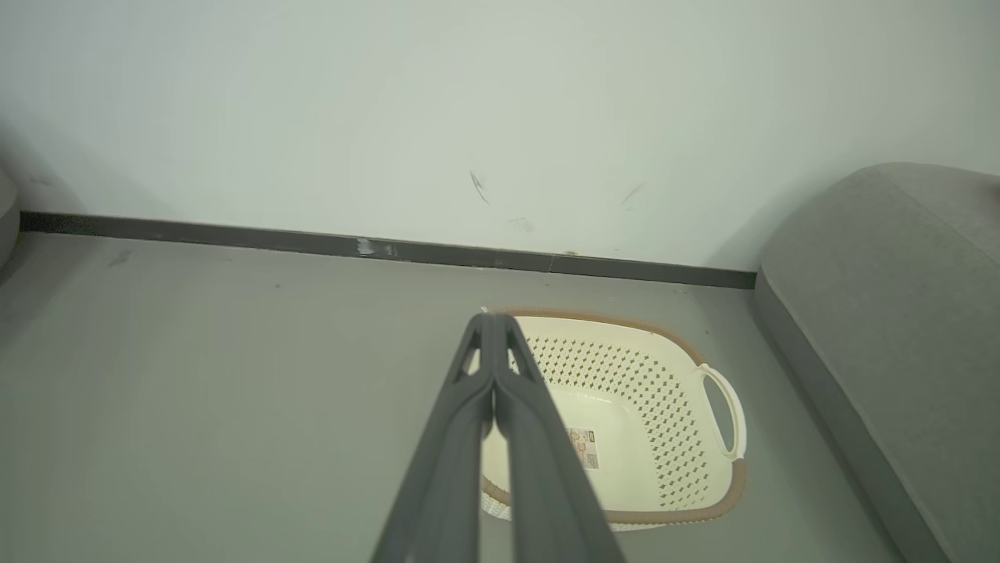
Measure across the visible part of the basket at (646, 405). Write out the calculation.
Real size ≈ 23.3 cm
Edge pixels: (603, 318), (702, 520)
Size in the image = sqrt((702 - 603)^2 + (520 - 318)^2) = 225 px
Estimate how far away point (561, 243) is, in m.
0.738
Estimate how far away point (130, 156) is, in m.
0.599
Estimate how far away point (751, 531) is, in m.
0.479
